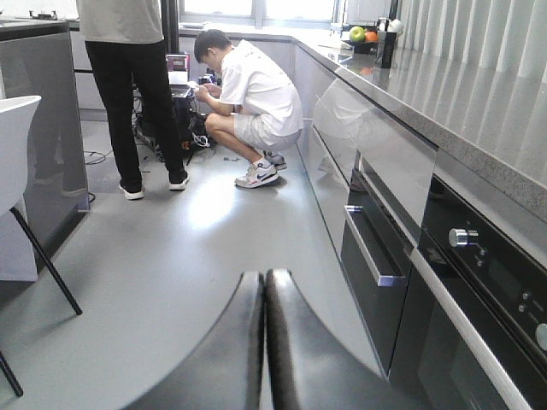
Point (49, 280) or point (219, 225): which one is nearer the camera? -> Point (49, 280).
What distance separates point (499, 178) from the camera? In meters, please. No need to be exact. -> 0.6 m.
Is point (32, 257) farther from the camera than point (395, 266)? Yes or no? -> Yes.
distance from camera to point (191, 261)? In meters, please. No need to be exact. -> 1.9 m.
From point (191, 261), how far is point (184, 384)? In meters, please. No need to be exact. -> 1.9 m.
